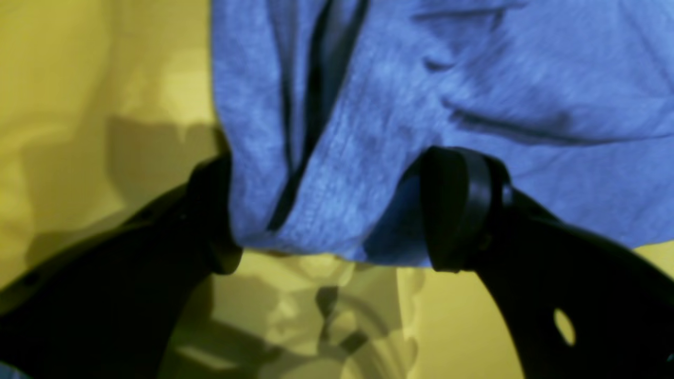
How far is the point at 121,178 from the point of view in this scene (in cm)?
10.0

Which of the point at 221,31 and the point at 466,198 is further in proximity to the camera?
the point at 221,31

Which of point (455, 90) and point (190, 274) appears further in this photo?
point (455, 90)

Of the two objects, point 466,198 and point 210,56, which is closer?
point 466,198

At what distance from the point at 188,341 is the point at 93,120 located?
8.5 centimetres

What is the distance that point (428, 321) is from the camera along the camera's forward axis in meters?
0.136

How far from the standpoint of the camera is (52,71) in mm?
96

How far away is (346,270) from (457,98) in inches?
3.44

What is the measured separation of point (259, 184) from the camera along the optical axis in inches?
3.91

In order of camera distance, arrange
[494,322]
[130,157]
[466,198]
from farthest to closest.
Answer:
[494,322] → [130,157] → [466,198]

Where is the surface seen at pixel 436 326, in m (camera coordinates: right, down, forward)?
(0.045, 0.064, 0.138)

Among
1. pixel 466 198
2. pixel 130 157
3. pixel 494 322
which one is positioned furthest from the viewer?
pixel 494 322

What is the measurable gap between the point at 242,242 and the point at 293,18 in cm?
8.4

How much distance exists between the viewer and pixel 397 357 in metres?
0.129

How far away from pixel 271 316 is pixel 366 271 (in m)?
0.043

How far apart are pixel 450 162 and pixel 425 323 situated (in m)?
0.090

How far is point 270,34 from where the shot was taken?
111 millimetres

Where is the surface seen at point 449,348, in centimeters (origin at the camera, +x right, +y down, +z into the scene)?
(5.3, 7.6, 14.0)

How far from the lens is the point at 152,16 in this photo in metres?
0.107

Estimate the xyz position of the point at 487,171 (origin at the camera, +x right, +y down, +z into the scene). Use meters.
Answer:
(0.037, -0.005, 0.072)

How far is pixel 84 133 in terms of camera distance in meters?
0.097

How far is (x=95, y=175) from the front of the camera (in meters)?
0.097

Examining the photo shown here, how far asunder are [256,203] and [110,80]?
0.227 ft
